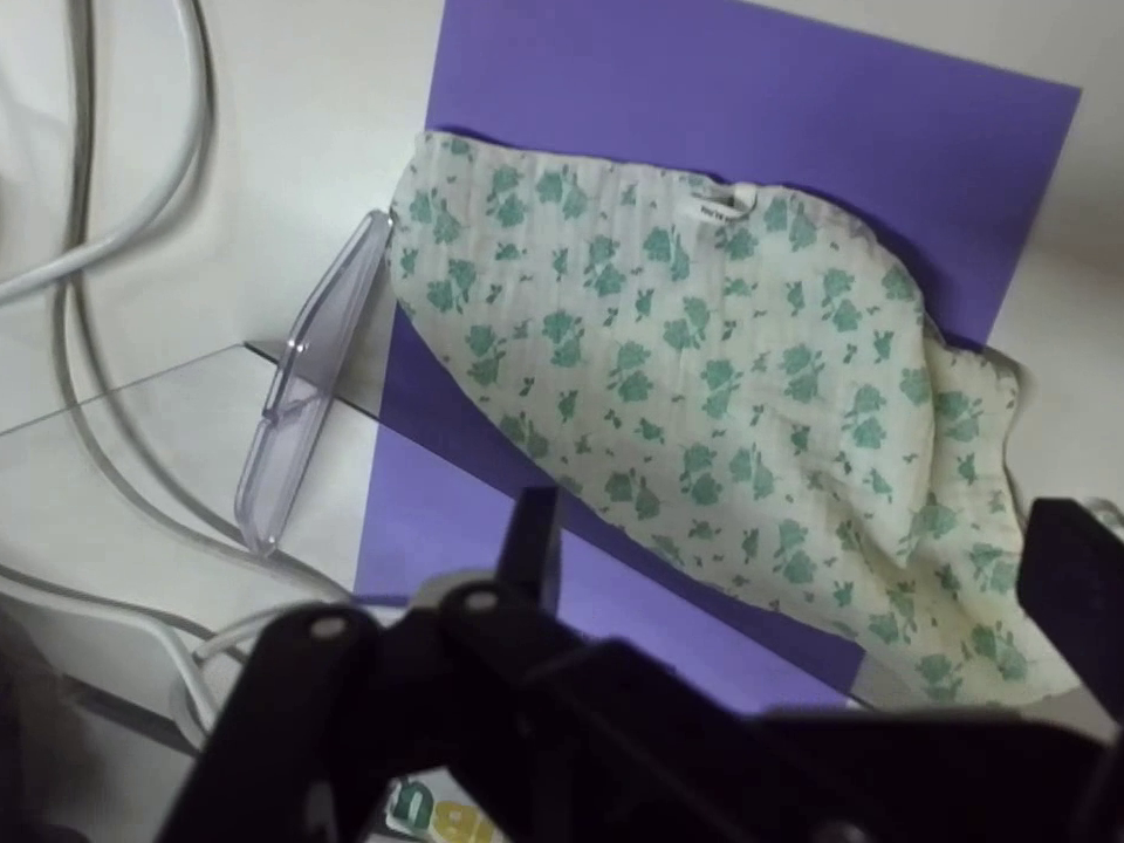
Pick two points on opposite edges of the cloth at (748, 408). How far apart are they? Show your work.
Physical size ≈ 17.0 cm
Opposite edges: (669, 563), (848, 214)
Apparent size = √((848 − 669)² + (563 − 214)²) = 392 px
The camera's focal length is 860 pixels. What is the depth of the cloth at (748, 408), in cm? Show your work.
Distance = focal length × physical size / apparent size = 860 × 17.0 / 392 = 37.3 cm
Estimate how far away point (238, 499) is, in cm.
40.9
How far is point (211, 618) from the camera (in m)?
0.48
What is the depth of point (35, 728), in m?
0.52
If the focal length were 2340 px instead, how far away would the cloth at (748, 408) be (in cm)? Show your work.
Distance = focal length × physical size / apparent size = 2340 × 17.0 / 392 = 101.5 cm
